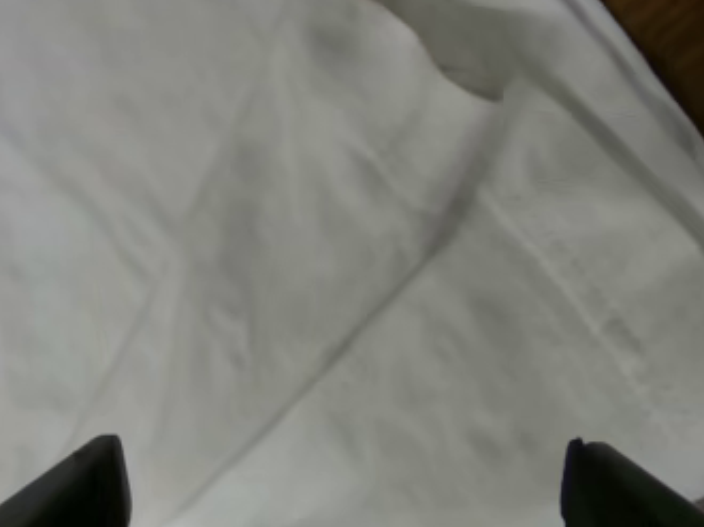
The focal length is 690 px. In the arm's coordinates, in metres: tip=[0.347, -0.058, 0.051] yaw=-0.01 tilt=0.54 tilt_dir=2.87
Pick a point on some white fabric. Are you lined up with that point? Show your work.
White fabric: pixel (235, 184)
Spot straight below the gripper: (508, 309)
Offset right in the picture ≈ -0.073 m
Offset up in the picture ≈ 0.017 m
Picture right, in the arm's axes = (cos(yaw), sin(yaw)) = (cos(-0.01), sin(-0.01)) = (1.000, -0.010)
Picture up, in the arm's axes = (-sin(yaw), cos(yaw)) = (0.010, 1.000)
Move = offset right × picture right + offset up × picture up = -0.073 × (1.000, -0.010) + 0.017 × (0.010, 1.000) = (-0.073, 0.018) m
Target = tip + move = (0.347, -0.058) + (-0.073, 0.018) = (0.274, -0.040) m
Length of the move = √((-0.073)² + 0.018²) = 0.075 m
Lined up (within 0.02 m)? 0.075 ≥ 0.02, so no
